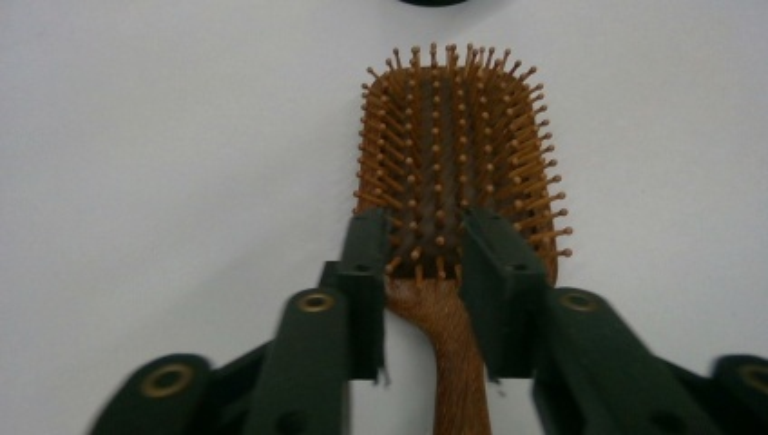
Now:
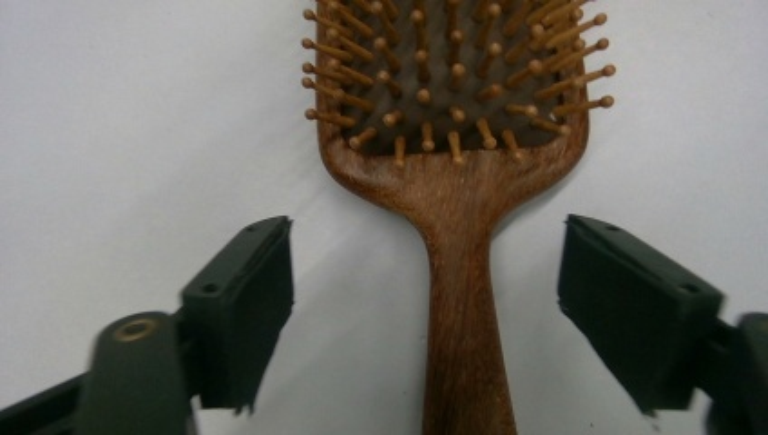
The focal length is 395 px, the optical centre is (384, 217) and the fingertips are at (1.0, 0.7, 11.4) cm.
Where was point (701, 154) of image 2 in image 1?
[645, 292]
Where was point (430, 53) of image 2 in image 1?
[444, 207]
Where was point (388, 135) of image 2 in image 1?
[410, 263]
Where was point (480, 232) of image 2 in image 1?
[476, 344]
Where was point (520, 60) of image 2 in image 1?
[506, 199]
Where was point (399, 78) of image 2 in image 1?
[421, 224]
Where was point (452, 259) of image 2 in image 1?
[454, 362]
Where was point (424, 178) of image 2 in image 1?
[435, 297]
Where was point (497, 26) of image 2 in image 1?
[490, 177]
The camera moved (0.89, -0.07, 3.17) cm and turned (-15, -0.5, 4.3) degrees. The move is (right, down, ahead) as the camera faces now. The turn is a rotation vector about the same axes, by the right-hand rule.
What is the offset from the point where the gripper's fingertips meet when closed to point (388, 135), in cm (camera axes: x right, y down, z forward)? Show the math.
Same point in image 1: (410, 263)
Lens distortion: small
With the camera's turn undone = (410, 263) rotated by (15, 0.5, -4.3) degrees = (413, 157)
Parallax in x = 413 − 388 = 25 px
Pixels from centre = 413 − 384 = 29 px
Depth = (focal length × move right − pixels from centre × move ahead) / parallax = (395 × 0.89 − 29 × 3.17) / 25 = (351.55 − 91.93) / 25 = 259.62 / 25 = 10.4 cm
Right of the camera = (x − centre x) × depth / focal length = (388 − 384) × 10.4 / 395 = 0.1 cm
Down from the camera = (y − centre y) × depth / focal length = (135 − 217) × 10.4 / 395 = -2.2 cm
From the fingertips = (right, down, depth) − fingertips = (0.1, -2.2, 10.4) − (1.0, 0.7, 11.4) = (-0.9, -2.9, -1.0) cm
Between the fingers? no
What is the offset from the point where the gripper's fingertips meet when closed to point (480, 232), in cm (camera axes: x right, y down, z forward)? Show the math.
Same point in image 1: (476, 344)
Lens distortion: small
With the camera's turn undone = (476, 344) rotated by (15, 0.5, -4.3) degrees = (481, 230)
Parallax in y = 230 − 232 = -2 px, too small to triangulate
Depth ≈ 10.1 cm
Right of the camera = (x − centre x) × depth / focal length = (480 − 384) × 10.1 / 395 = 2.5 cm
Down from the camera = (y − centre y) × depth / focal length = (232 − 217) × 10.1 / 395 = 0.4 cm
From the fingertips = (right, down, depth) − fingertips = (2.5, 0.4, 10.1) − (1.0, 0.7, 11.4) = (1.5, -0.3, -1.3) cm
Between the fingers? yes
